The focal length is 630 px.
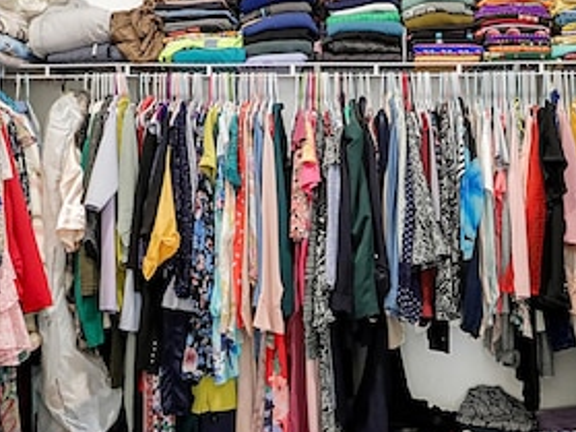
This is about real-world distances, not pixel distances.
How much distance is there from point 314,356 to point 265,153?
2.72ft

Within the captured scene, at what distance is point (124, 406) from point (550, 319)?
1.79 metres

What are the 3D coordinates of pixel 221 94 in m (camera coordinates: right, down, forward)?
(-0.28, -0.53, 2.77)

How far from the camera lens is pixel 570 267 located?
7.75ft

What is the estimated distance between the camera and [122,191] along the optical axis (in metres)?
2.55

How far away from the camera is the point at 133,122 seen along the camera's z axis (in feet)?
8.55

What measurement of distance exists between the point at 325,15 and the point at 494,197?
111cm

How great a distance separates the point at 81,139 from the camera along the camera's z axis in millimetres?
2683

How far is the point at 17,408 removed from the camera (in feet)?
8.55

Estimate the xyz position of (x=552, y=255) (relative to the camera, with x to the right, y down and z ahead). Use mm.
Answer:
(1011, 149, 2333)

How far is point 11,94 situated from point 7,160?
2.66 feet

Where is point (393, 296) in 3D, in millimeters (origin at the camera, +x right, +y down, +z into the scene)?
(405, 305, 2379)

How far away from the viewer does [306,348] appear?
2535 mm

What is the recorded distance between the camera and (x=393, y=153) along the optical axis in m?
2.45

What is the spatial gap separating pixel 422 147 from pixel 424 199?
22cm

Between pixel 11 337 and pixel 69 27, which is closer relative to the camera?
pixel 11 337

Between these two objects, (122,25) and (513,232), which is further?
(122,25)

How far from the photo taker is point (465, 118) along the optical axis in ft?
8.20

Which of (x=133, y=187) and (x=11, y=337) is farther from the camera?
(x=133, y=187)

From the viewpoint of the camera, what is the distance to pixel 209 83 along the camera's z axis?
9.08 feet

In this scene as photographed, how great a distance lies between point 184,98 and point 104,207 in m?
0.60
